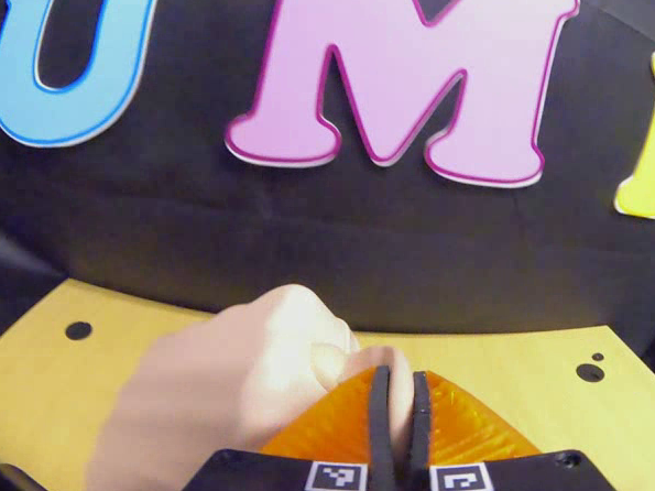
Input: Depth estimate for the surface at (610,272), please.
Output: roughly 46.1 cm
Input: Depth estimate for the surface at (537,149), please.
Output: roughly 34.9 cm
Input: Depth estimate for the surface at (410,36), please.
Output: roughly 29.5 cm
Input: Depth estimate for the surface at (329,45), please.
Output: roughly 30.5 cm
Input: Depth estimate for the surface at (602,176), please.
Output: roughly 36.6 cm
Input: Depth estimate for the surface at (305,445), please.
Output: roughly 8.6 cm
